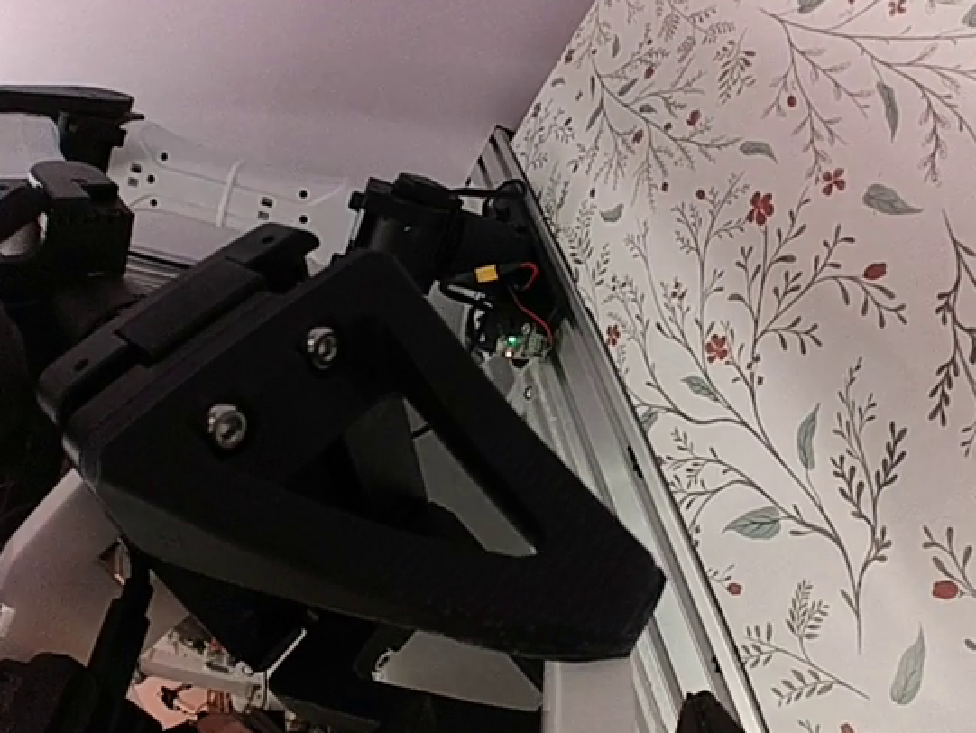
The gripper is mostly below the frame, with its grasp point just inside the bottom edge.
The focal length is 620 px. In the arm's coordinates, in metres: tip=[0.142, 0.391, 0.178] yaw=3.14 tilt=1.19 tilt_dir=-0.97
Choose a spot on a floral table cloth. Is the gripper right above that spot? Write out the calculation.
Floral table cloth: pixel (828, 194)
Going straight down, the gripper lands at: (933, 658)
Offset right in the image ≈ 0.009 m, ignoring height (the point only appears left of the landing spot because of the viewpoint)
Offset up in the image ≈ 0.206 m
Image right, in the arm's axes = (cos(yaw), sin(yaw)) = (cos(3.14), sin(3.14)) = (-1.000, 0.002)
Image up, in the arm's axes = (-sin(yaw), cos(yaw)) = (-0.002, -1.000)
Move = offset right * image right + offset up * image up = 0.009 * (-1.000, 0.002) + 0.206 * (-0.002, -1.000) = (-0.009, -0.206) m
New position = tip + move = (0.142, 0.391) + (-0.009, -0.206) = (0.133, 0.185) m
Distance to move = sqrt((-0.009)^2 + (-0.206)^2) = 0.206 m
Lined up (within 0.02 m)? 0.206 >= 0.02, so no
